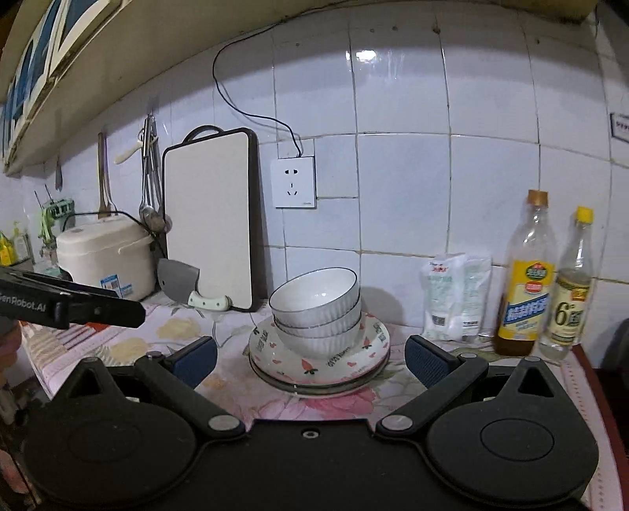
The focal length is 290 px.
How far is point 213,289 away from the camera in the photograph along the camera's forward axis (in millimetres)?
612

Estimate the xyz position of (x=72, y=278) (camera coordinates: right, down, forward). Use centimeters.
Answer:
(-53.3, 1.1, 50.1)

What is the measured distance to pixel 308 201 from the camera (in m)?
0.509

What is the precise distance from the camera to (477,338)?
42.8cm

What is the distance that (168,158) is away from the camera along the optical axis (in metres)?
0.600

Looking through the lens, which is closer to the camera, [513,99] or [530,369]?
[530,369]

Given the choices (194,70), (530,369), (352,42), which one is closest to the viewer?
(530,369)

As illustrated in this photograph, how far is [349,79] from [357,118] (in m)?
0.072

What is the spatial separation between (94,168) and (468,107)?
112.2 centimetres

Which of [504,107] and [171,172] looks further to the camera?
[171,172]

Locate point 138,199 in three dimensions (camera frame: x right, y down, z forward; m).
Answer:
(-0.486, -0.212, 0.718)

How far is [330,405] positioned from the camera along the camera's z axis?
342 millimetres

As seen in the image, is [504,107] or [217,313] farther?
[217,313]

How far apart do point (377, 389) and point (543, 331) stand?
300 mm

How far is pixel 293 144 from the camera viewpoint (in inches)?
19.18

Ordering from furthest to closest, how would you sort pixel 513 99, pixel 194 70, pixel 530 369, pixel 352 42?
pixel 194 70 → pixel 352 42 → pixel 513 99 → pixel 530 369

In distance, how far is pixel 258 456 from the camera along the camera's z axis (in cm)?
4.8

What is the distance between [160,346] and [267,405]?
25.5cm

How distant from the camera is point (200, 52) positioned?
0.485m

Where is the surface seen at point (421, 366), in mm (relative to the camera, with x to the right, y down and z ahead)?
(50, 41, 120)

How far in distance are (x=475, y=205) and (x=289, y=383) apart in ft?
1.224

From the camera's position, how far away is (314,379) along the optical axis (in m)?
0.333

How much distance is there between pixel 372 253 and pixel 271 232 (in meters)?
0.203
